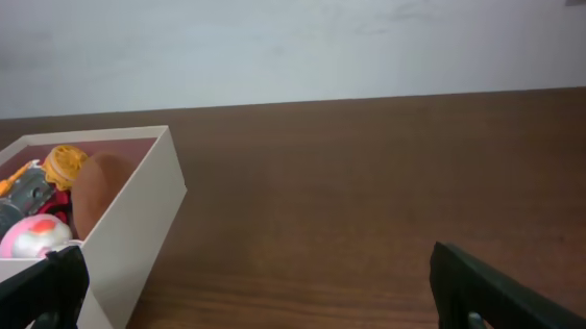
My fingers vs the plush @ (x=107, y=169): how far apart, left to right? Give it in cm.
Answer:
14.1 left
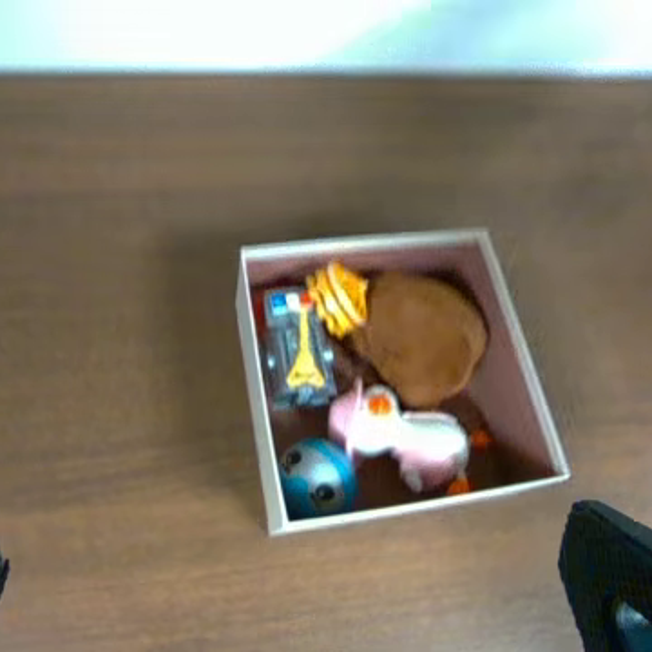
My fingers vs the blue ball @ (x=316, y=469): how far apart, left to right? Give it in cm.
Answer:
1.9 right
